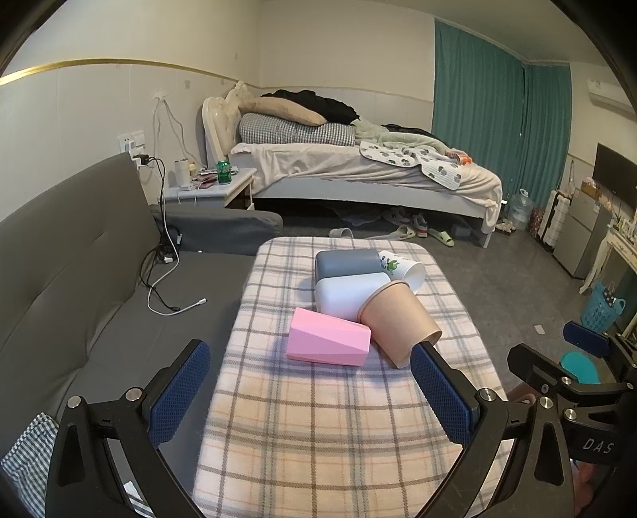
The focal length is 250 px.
Guess how far the point at 187,172 is from the lens. Tell me briefly.
I'd say 1.097m.
What's the depth to the point at 485,101? Tell me briefly.
It's about 2.051m away.
I want to know how far the point at 444,434 is from the camera. Tell me briefly.
0.211m.
Tell me by how much the point at 507,231 is farther from the camera than the point at 272,265. Tell me briefly.
Around 1.409m, I think.
Which of the two, the point at 455,310 or the point at 273,407, is further from the camera? Tell me briefly.
The point at 455,310, it's more distant.
Can you estimate how far the point at 272,265 is from the point at 273,407? Tell me briefly.
Close to 0.289m.
How much distance lies between the point at 455,310 and the point at 187,172, point to point? Tell me briefly.
I'd say 1.293m.
